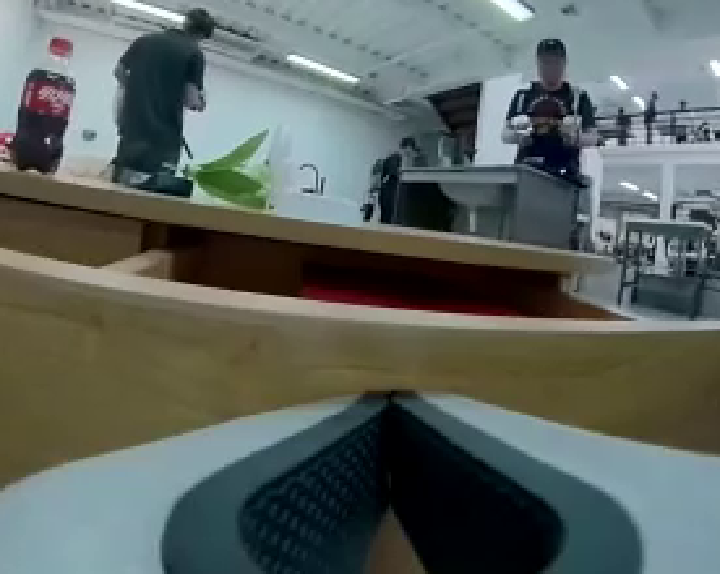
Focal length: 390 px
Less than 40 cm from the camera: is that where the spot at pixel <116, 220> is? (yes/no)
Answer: Yes.
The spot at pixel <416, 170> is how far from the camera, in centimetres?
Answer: 195.6 cm from the camera.
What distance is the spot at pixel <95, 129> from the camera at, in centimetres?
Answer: 450.8 cm, roughly.
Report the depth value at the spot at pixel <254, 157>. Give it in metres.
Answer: The camera is 0.399 m from the spot at pixel <254, 157>.
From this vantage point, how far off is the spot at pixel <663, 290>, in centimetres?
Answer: 299.3 cm, roughly.
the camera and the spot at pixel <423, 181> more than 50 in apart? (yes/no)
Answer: Yes.
